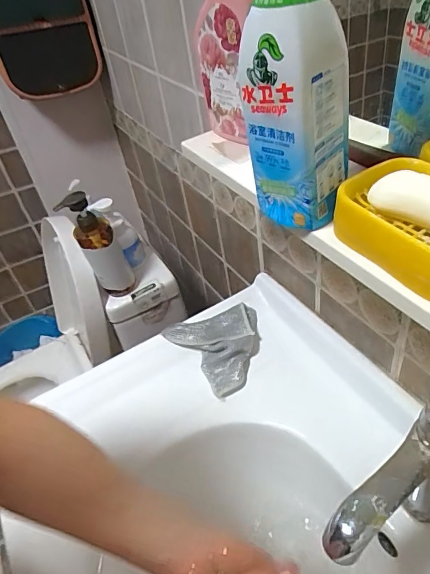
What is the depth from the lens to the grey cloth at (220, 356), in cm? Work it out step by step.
Opposite edges: (178, 323), (237, 392)
Real size across the view: about 13.9 cm
Size in the image = sqrt((237 - 178)^2 + (392 - 323)^2) = 91 px
Focal length: about 420 px
Depth = focal length * real size / size in the image = 420 * 13.9 / 91 = 64.2 cm
